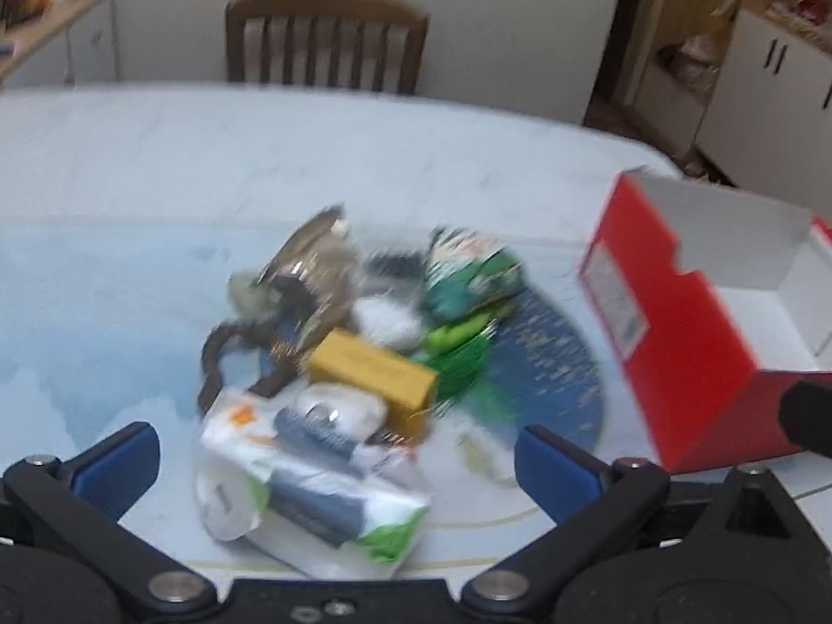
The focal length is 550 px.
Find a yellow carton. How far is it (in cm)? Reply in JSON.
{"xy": [350, 361], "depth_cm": 31.4}
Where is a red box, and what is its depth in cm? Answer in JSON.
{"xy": [706, 294], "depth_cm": 27.9}
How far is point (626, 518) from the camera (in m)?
0.071
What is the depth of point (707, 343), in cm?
27.6
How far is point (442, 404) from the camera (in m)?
0.336
